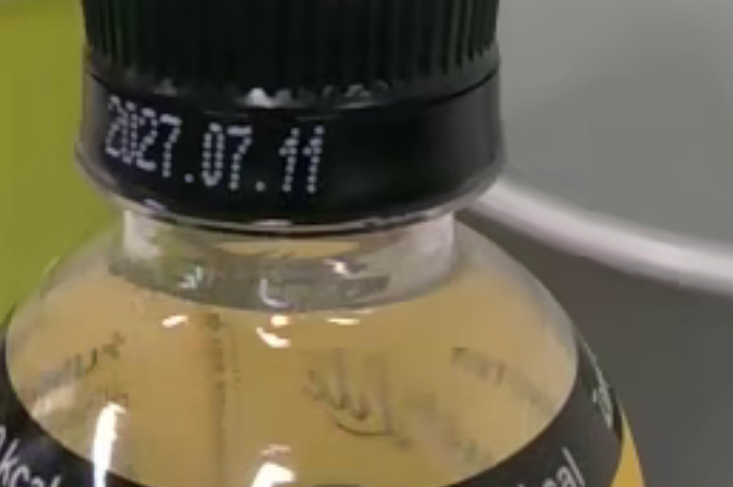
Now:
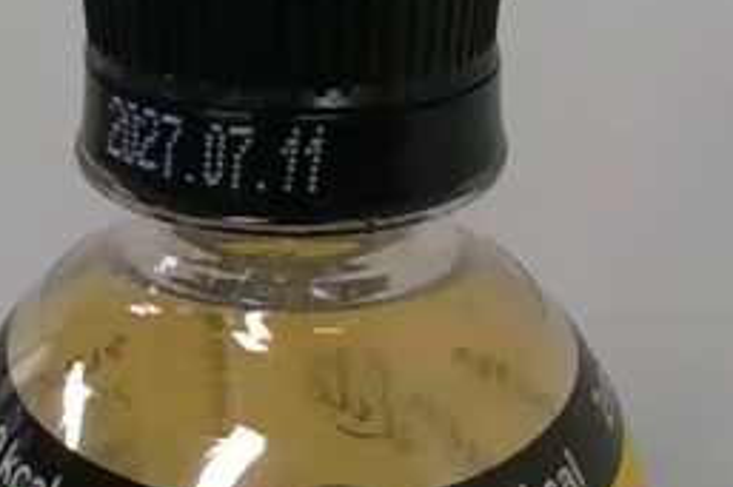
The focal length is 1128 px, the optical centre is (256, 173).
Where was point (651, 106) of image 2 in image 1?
out of view
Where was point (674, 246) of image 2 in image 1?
out of view
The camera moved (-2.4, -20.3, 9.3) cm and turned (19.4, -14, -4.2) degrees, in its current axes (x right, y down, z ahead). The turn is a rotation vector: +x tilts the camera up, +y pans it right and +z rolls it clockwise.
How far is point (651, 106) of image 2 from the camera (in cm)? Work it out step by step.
In image 1: out of view, so can't triangulate
Depth ~ 23.8 cm
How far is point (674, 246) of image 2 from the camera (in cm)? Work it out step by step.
In image 1: out of view, so can't triangulate
Depth ~ 24.5 cm
